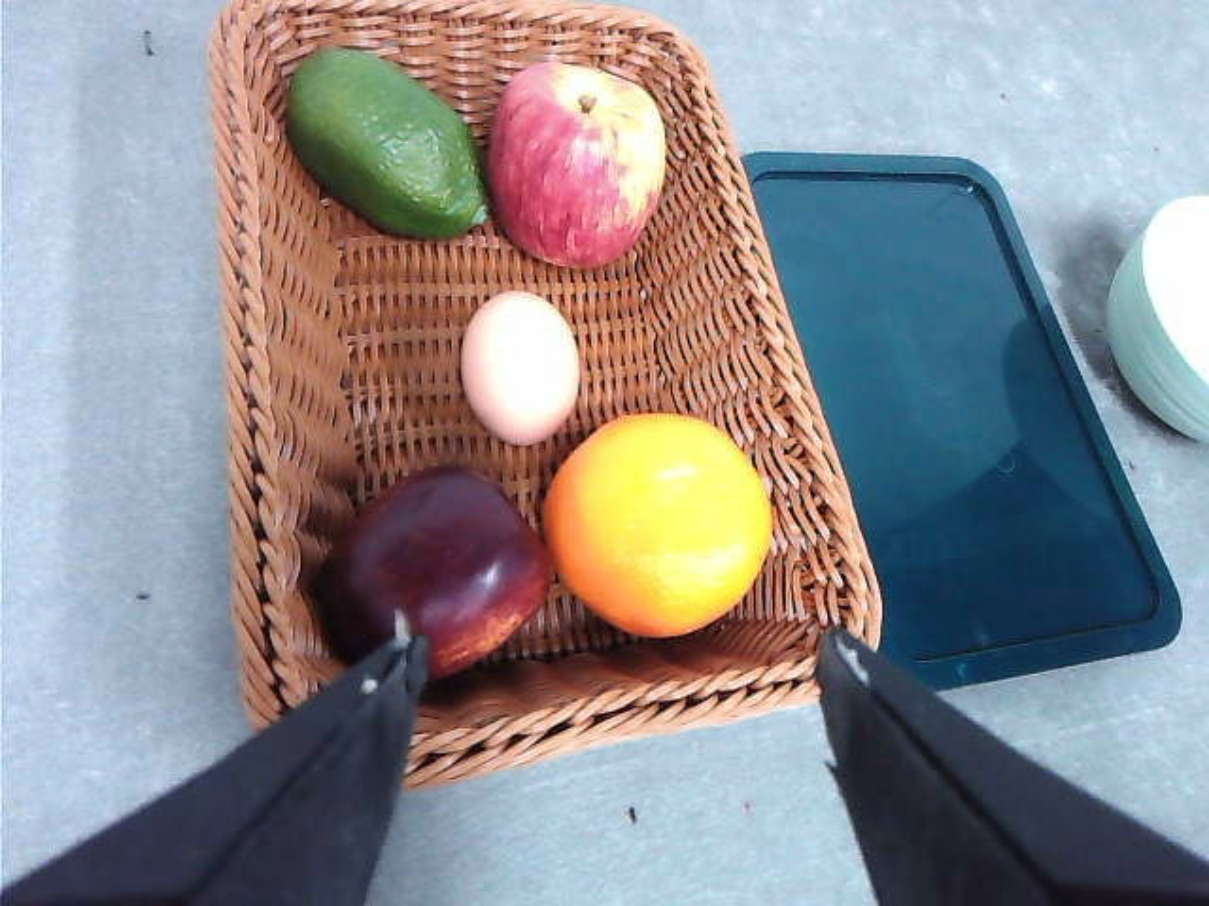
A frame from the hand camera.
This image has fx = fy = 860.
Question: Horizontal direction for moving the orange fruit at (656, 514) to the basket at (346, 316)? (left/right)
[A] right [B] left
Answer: B

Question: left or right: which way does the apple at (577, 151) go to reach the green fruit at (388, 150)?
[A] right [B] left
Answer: B

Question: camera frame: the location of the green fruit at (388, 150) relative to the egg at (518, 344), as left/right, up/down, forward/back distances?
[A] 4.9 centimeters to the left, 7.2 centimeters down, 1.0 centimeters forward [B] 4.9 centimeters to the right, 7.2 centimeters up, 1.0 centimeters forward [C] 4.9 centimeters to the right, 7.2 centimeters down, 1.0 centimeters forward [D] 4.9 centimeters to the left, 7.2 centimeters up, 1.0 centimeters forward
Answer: D

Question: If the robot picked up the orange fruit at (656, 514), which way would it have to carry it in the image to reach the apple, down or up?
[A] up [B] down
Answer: A

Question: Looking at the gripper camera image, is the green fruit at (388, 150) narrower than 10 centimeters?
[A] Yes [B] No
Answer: A

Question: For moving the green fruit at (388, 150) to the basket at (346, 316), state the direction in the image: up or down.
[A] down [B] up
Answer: A

